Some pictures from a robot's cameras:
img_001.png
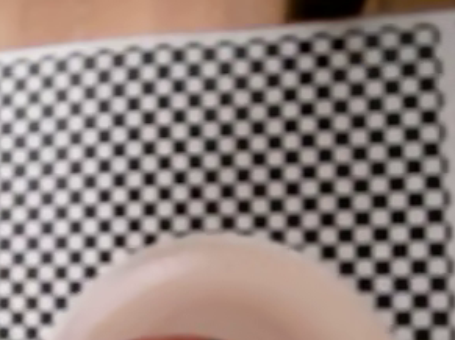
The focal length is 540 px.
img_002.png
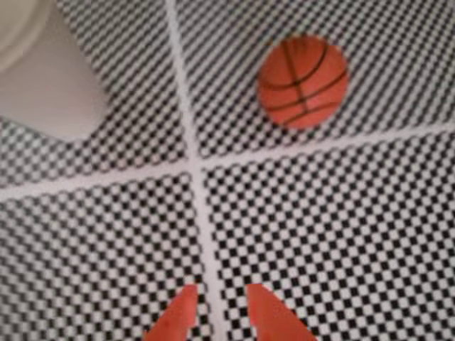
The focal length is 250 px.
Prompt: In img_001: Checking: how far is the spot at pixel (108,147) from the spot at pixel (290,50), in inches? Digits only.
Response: 3.3

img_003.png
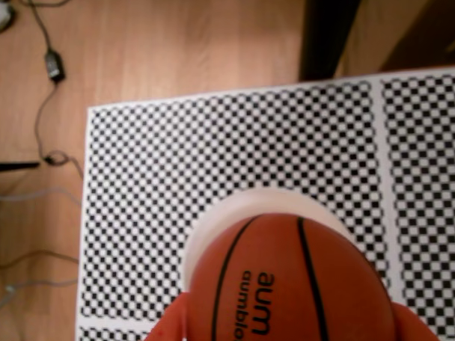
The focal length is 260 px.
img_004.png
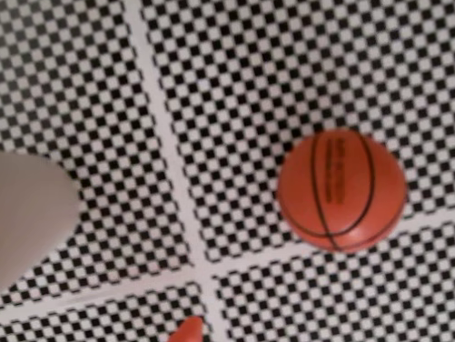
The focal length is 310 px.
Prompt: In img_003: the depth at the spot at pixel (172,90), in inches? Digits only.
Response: 36.5

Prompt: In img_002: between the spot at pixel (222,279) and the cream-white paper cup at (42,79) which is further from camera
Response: spot at pixel (222,279)

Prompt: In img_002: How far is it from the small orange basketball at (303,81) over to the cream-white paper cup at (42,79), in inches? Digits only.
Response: 5.4

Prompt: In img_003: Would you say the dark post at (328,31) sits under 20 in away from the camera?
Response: yes

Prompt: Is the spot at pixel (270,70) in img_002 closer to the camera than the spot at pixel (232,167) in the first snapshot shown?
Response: yes

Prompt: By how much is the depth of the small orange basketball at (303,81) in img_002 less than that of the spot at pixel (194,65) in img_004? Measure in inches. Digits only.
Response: 1.2

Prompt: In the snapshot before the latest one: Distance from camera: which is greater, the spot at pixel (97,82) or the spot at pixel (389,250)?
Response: spot at pixel (97,82)

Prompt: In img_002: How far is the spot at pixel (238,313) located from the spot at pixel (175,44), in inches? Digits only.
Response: 7.9

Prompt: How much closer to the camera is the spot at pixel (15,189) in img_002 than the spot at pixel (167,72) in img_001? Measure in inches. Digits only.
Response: 2.5

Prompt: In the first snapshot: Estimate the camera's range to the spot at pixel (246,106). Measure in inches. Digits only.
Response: 9.2

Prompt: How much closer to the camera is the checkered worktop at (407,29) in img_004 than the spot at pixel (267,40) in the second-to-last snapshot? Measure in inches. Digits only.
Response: 28.5

